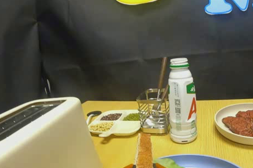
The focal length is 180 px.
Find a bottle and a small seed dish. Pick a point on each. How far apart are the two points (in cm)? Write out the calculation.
Bottle: at (181, 102), depth: about 36.9 cm
Small seed dish: at (114, 122), depth: about 50.9 cm
Offset in the image plane: about 17.9 cm
Depth offset = 50.9 - 36.9 = 14.0 cm
Straight-line distance = sqrt(offset in the image plane^2 + depth offset^2) = sqrt(17.9^2 + 14.0^2) = 22.7 cm
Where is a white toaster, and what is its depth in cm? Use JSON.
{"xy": [28, 154], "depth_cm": 13.3}
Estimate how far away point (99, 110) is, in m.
0.685
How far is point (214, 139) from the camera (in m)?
0.392
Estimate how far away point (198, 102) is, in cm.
64.9
